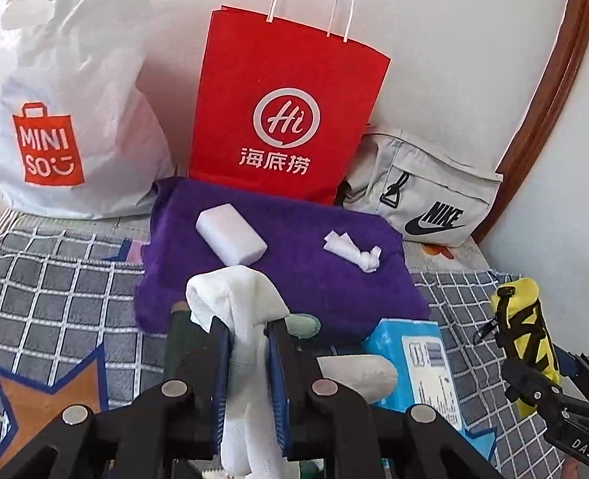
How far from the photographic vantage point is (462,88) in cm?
53.2

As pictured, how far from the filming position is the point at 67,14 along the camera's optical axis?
17.2 centimetres

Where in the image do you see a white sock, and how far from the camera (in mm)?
(247, 352), 111 mm

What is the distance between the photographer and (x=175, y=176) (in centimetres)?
41.6

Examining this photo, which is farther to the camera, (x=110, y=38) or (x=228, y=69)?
(x=228, y=69)

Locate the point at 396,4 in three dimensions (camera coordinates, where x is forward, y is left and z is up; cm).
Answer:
(40.2, -18.1, 37.4)

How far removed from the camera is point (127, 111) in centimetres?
27.4

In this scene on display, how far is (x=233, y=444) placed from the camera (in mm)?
108

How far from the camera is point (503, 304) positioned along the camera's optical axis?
0.643ft

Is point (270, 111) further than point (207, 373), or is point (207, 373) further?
point (270, 111)

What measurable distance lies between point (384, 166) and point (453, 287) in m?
0.244

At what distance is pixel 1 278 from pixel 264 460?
352mm

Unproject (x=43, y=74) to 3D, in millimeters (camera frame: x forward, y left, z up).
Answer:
(199, 222, 156)

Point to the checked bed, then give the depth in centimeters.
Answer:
(42, 300), 26.6 centimeters

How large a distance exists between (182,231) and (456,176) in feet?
1.507

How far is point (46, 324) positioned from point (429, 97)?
68.8 cm

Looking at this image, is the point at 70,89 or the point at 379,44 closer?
the point at 70,89

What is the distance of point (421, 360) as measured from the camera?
0.312 m

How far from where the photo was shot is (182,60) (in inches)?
15.72
